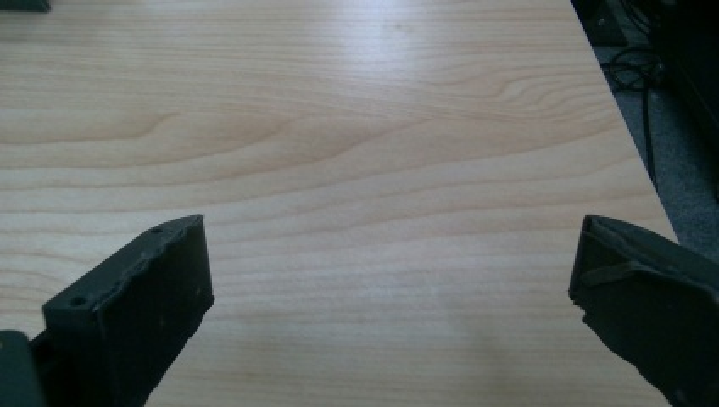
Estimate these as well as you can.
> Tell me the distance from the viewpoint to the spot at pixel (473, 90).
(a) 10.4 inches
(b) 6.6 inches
(b) 6.6 inches
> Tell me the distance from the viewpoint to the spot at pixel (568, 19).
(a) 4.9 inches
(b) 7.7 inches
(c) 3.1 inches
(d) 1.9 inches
(b) 7.7 inches
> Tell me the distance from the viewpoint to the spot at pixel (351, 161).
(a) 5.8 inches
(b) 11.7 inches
(a) 5.8 inches
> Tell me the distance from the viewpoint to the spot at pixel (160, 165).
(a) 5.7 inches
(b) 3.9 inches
(a) 5.7 inches
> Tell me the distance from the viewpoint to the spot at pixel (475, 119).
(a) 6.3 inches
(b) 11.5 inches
(a) 6.3 inches
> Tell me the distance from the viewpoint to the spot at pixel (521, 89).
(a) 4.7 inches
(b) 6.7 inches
(b) 6.7 inches
